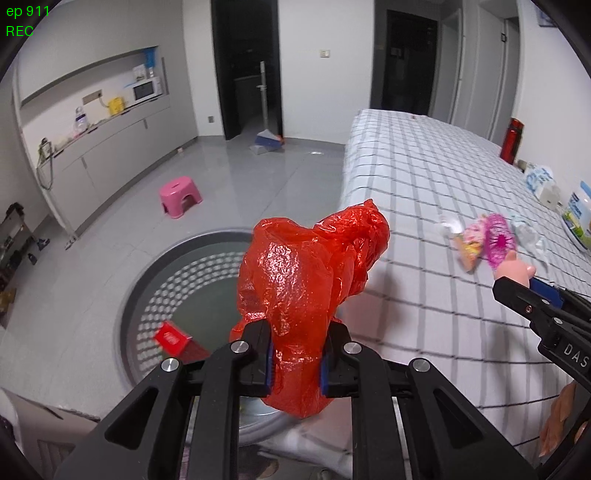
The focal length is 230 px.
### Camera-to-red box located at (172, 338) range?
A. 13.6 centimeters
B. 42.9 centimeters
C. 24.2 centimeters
C. 24.2 centimeters

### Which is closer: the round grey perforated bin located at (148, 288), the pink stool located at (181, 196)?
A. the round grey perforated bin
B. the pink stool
A. the round grey perforated bin

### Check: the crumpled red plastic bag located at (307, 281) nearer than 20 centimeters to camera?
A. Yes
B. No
A. Yes

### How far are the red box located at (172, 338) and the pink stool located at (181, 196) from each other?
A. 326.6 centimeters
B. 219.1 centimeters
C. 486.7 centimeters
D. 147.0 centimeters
D. 147.0 centimeters

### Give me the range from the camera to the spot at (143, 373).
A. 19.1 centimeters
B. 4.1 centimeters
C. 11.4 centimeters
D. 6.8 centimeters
A. 19.1 centimeters

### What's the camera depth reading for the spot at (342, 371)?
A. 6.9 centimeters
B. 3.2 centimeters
A. 6.9 centimeters

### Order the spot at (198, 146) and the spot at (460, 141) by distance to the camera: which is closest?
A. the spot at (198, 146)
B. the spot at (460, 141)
B. the spot at (460, 141)

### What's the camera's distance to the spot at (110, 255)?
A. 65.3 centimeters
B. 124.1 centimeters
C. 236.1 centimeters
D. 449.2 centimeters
B. 124.1 centimeters

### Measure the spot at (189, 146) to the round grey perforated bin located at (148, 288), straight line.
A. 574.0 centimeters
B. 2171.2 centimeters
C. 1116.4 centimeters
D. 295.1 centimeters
D. 295.1 centimeters

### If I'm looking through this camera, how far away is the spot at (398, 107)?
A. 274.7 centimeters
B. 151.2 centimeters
A. 274.7 centimeters

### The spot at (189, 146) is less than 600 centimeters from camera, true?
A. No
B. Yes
B. Yes

